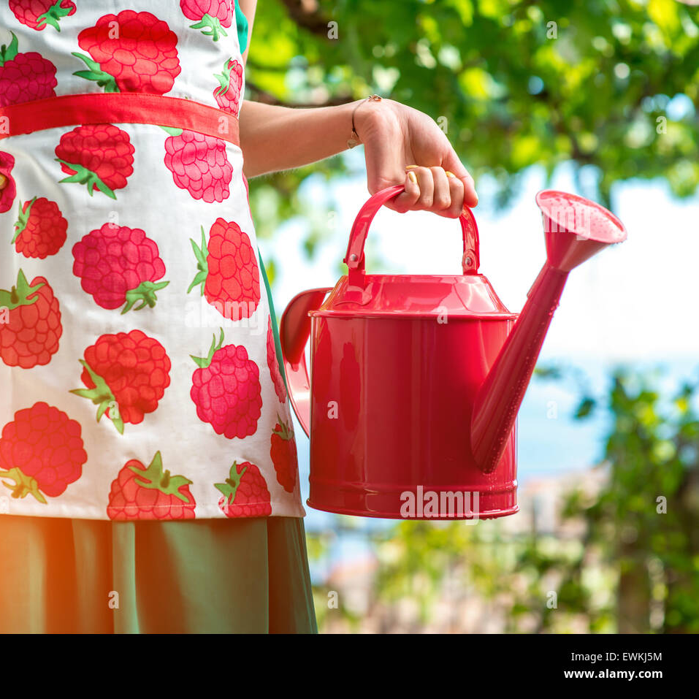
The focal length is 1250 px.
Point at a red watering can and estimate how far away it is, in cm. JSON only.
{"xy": [426, 373], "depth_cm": 123.6}
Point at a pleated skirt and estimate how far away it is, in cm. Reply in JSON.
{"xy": [88, 575], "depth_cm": 119.8}
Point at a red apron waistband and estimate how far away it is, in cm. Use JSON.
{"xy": [100, 115], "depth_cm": 122.2}
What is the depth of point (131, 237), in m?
1.211
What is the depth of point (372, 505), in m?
1.245
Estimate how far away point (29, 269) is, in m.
1.210
